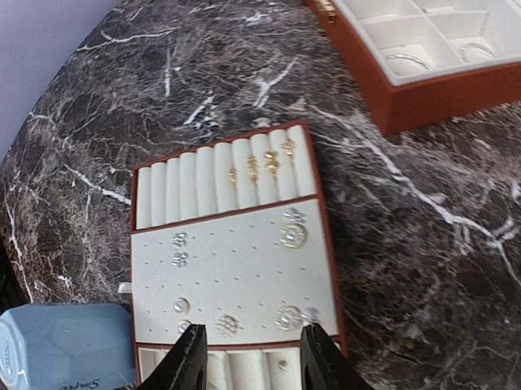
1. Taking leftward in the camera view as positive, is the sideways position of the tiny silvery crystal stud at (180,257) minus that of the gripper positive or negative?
positive
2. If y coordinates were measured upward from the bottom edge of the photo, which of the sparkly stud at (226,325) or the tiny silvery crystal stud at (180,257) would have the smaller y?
the sparkly stud
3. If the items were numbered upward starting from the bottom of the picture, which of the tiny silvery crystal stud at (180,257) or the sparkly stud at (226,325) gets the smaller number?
the sparkly stud
